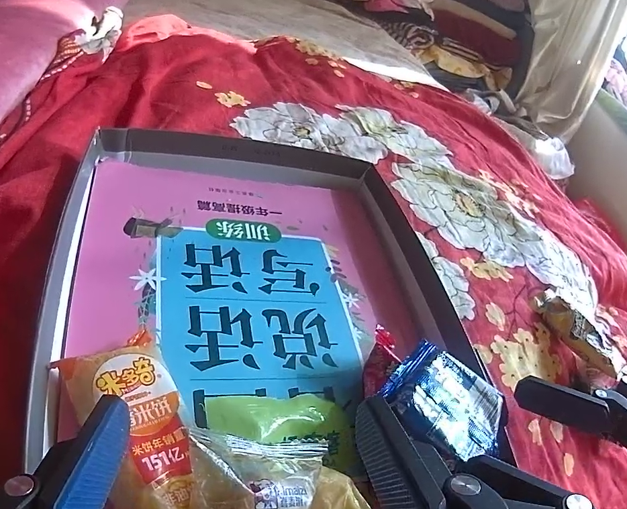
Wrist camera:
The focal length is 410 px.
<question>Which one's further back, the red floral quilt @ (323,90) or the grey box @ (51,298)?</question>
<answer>The red floral quilt.</answer>
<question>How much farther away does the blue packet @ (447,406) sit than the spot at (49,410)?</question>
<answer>About 3.2 centimeters.</answer>
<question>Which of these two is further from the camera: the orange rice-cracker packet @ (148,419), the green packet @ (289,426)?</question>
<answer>The green packet.</answer>
